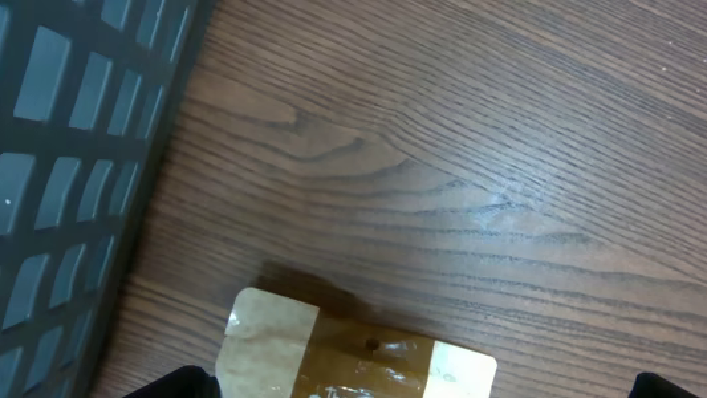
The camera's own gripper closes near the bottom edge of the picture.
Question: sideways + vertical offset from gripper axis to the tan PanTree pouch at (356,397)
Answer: 3.2 cm left / 10.3 cm down

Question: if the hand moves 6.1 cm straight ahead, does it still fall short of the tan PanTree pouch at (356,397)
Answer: yes

